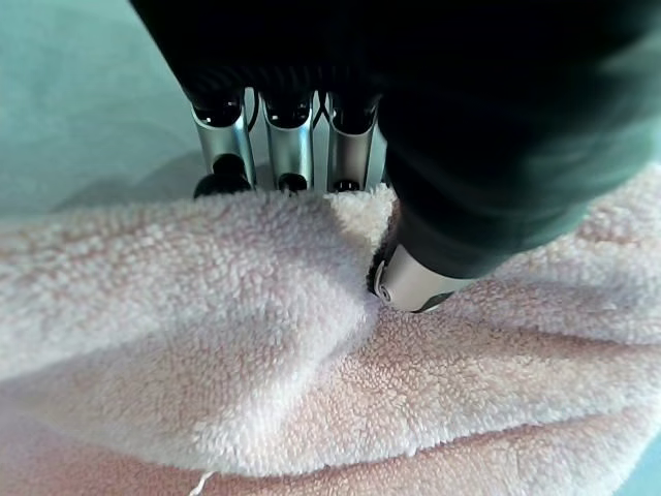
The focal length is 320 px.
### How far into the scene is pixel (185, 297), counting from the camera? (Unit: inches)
3.5 in

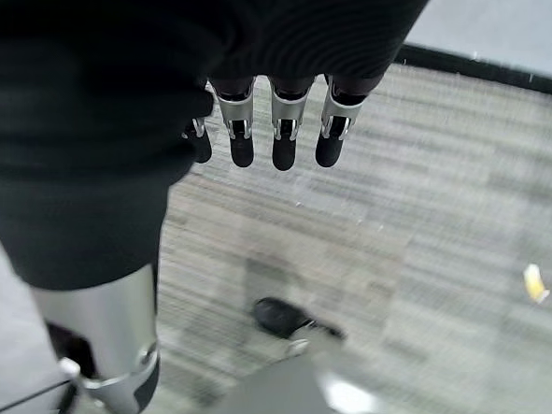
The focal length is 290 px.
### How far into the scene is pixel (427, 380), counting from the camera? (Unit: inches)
21.7 in

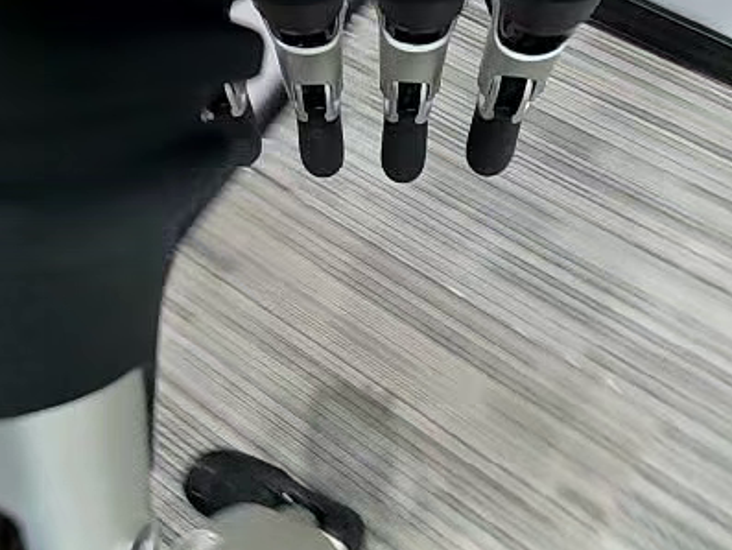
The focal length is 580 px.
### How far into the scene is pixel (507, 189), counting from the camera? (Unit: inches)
26.4 in

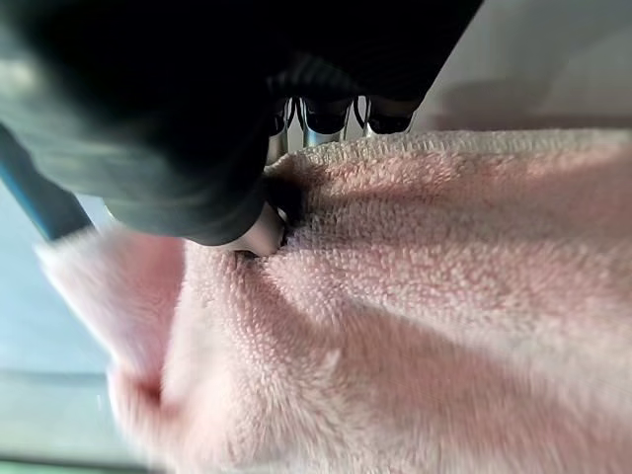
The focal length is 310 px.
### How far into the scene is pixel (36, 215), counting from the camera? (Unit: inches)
4.9 in

